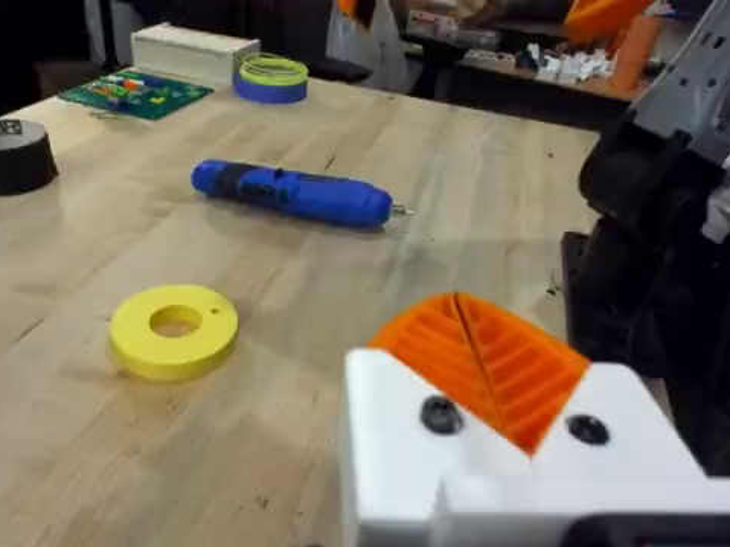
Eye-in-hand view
The point at (313, 457) and the point at (86, 505): which of them is farther from the lens?
The point at (313, 457)
distance camera the point at (197, 448)
32.5 cm
For the point at (84, 99) and the point at (308, 179), which is farther from the camera?
The point at (84, 99)
Say the depth of the point at (212, 372).
37.8 cm
The point at (8, 300): less than 20 cm from camera?
No
Distance of the point at (84, 99) relative to the point at (308, 179)?
43.2 cm
How far apart are the point at (197, 448) and the point at (212, 372) in real space, point to point?
6.4 cm
